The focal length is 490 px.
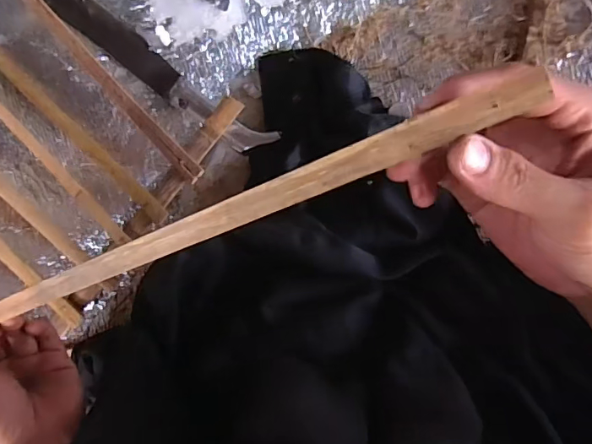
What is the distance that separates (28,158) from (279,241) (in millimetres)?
298

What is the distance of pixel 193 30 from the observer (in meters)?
0.508

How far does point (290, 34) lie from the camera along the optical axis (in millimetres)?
522

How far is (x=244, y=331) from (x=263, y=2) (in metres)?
0.338

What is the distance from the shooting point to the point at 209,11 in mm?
506

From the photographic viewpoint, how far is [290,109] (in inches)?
20.42

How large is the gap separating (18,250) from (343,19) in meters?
0.429

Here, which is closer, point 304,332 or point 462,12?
point 304,332

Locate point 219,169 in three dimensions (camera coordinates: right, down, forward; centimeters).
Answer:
(-8.7, -5.9, 53.6)

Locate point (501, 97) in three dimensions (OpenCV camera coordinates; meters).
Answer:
(0.080, -0.049, 0.196)

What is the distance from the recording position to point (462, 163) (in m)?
0.203

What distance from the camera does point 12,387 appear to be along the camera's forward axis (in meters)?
0.351

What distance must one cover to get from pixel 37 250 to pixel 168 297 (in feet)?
0.623

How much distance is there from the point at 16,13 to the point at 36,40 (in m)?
0.045

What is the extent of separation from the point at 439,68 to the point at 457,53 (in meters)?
0.023

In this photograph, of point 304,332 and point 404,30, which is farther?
point 404,30

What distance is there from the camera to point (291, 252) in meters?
0.443

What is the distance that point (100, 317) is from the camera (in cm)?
54.3

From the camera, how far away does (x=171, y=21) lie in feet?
1.670

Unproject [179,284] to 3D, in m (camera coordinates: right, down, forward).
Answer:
(-0.109, 0.057, 0.451)
